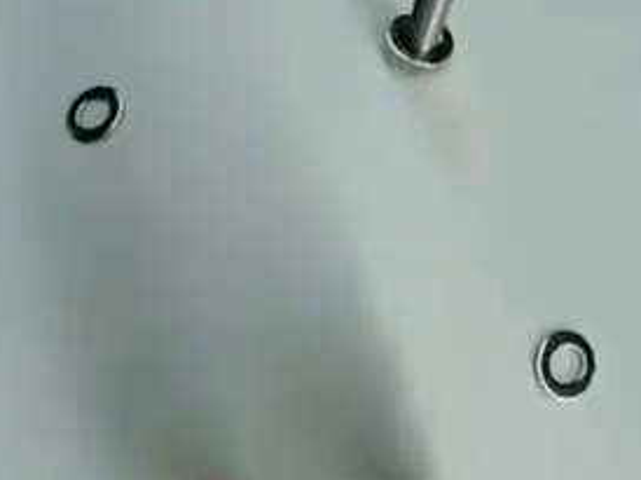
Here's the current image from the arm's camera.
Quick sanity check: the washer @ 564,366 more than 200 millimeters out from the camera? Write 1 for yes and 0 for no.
0
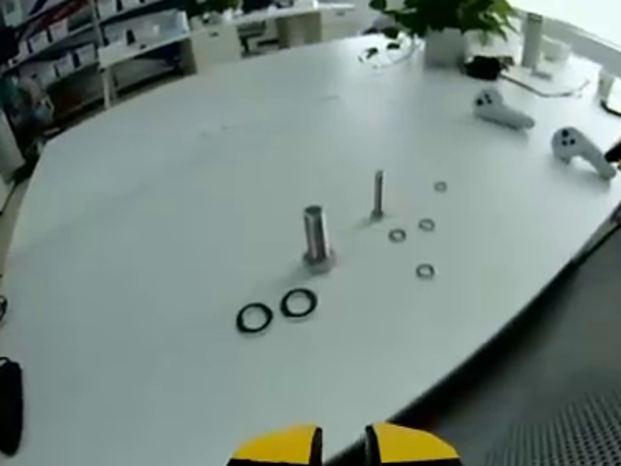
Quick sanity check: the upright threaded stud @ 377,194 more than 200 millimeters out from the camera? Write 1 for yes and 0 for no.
1
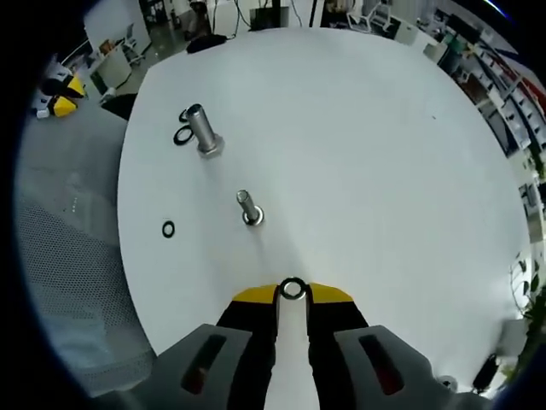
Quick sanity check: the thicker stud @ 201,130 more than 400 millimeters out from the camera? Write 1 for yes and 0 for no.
0
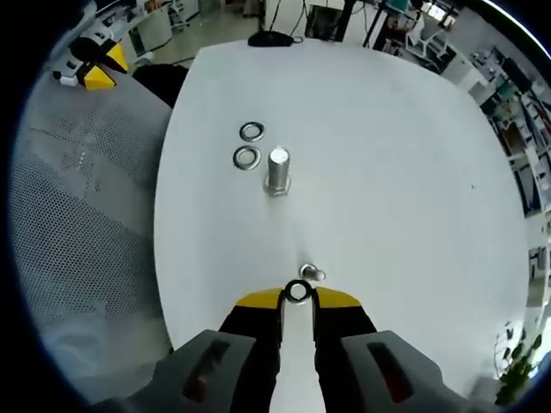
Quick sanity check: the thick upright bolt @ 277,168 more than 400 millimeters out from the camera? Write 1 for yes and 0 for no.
0
